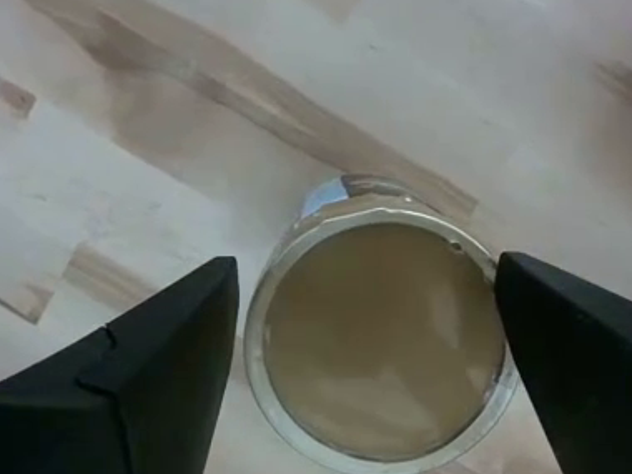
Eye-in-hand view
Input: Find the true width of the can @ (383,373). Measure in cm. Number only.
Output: 5.9
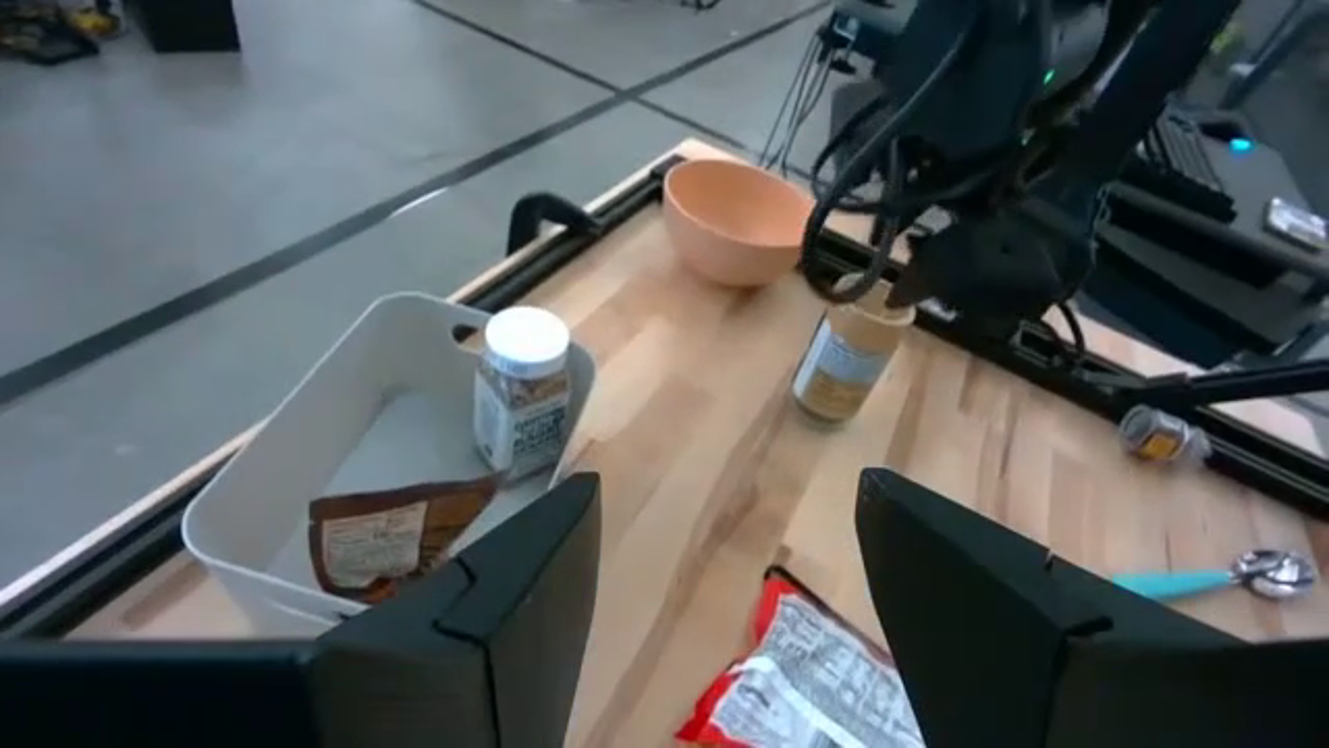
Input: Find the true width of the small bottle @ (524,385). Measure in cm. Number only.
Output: 5.2
